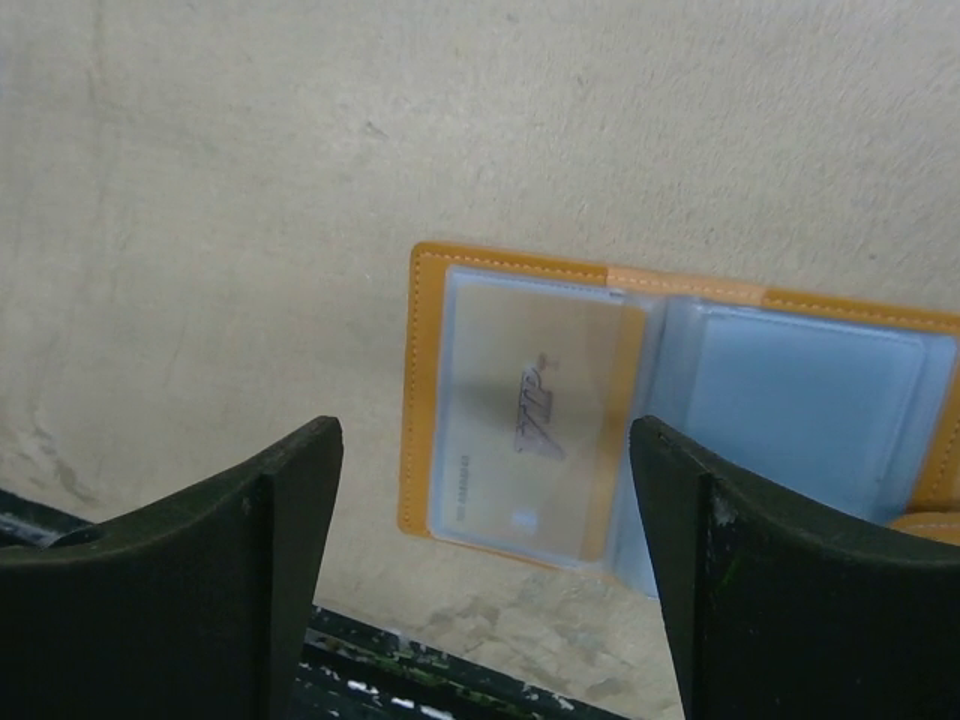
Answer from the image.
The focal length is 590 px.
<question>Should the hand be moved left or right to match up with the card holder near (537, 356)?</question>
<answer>Right.</answer>
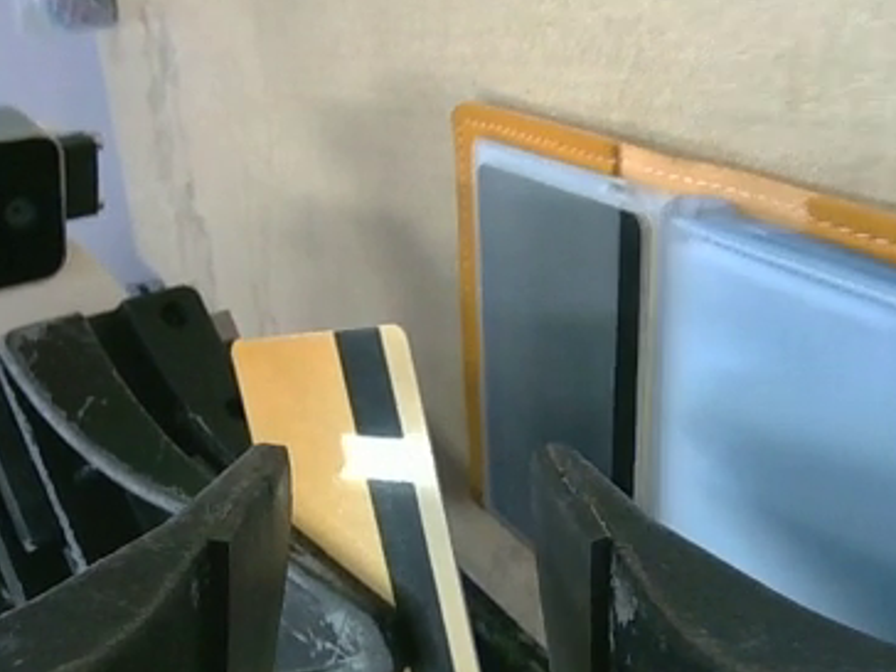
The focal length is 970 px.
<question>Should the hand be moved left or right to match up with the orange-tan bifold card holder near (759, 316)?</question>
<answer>Right.</answer>
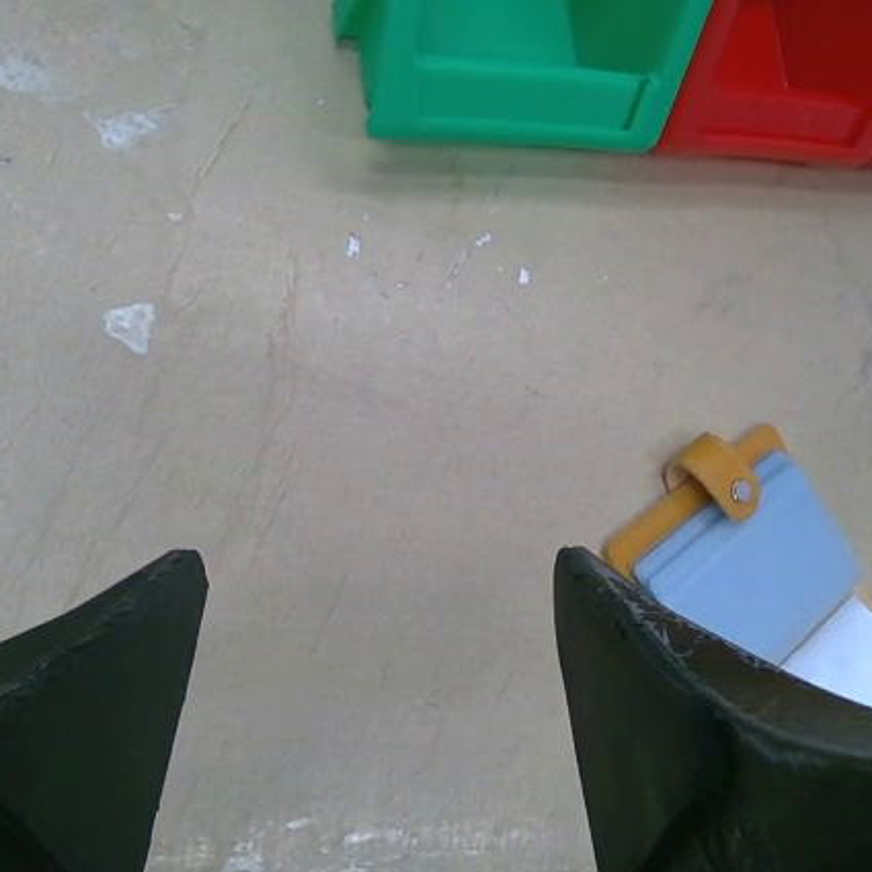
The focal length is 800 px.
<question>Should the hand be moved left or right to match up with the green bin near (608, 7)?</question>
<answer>Right.</answer>
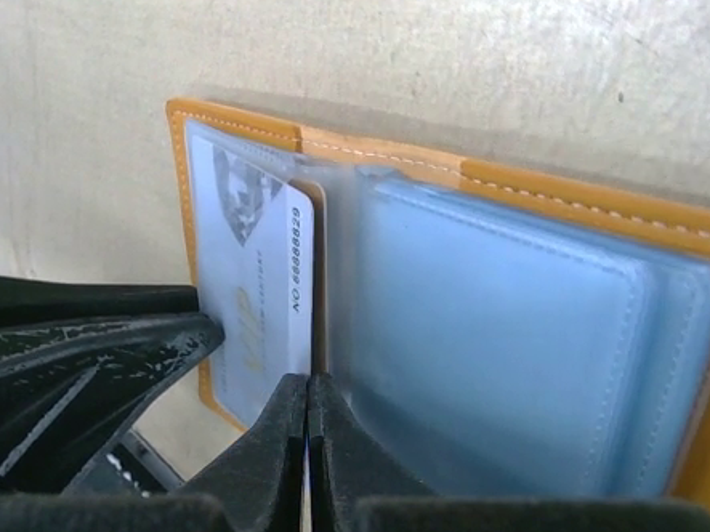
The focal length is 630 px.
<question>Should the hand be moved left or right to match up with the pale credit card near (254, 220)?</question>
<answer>Left.</answer>
